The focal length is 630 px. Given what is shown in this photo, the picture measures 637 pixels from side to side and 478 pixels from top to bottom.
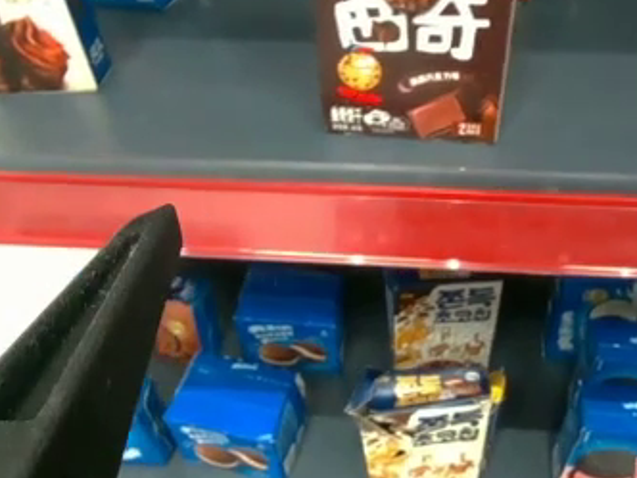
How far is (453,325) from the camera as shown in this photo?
61.7cm

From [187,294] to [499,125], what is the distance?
0.440 metres

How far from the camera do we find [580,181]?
0.955ft

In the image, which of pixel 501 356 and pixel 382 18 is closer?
pixel 382 18

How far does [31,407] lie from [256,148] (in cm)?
25.0

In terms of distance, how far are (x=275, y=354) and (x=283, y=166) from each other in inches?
15.80

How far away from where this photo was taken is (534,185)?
0.295 m

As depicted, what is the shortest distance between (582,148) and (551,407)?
424 millimetres

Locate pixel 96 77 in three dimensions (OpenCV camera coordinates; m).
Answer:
(-0.127, -0.093, 0.378)

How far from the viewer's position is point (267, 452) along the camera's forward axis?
571 millimetres

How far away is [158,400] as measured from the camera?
2.074 ft

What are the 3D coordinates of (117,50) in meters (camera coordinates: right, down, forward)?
(-0.125, -0.118, 0.411)

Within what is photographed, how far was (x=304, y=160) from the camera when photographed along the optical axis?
1.038ft

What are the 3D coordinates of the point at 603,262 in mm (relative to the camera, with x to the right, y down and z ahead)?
(140, 11, 296)

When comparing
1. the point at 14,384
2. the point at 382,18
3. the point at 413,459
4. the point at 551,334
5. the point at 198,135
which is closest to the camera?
the point at 14,384

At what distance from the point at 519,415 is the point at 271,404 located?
0.870ft

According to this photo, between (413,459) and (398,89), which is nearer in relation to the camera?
(398,89)

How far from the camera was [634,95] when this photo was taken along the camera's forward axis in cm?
33.8

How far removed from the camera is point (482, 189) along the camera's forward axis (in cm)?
30.1

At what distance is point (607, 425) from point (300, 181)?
354 mm

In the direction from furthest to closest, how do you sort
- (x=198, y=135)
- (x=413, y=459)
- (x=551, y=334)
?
1. (x=551, y=334)
2. (x=413, y=459)
3. (x=198, y=135)

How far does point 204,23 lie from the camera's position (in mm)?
432

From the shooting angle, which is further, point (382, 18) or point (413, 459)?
point (413, 459)
